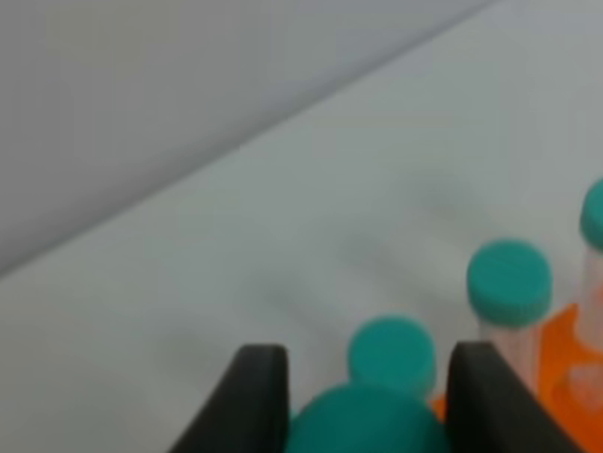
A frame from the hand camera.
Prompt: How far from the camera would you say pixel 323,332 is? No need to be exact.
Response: 36cm, roughly.

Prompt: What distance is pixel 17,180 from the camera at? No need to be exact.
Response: Somewhere near 38cm.

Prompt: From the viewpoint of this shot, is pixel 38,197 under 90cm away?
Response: Yes.

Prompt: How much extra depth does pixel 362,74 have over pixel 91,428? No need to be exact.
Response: About 11cm.

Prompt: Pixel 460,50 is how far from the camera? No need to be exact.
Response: Depth: 45cm.

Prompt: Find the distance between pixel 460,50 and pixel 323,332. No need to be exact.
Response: About 17cm apart.

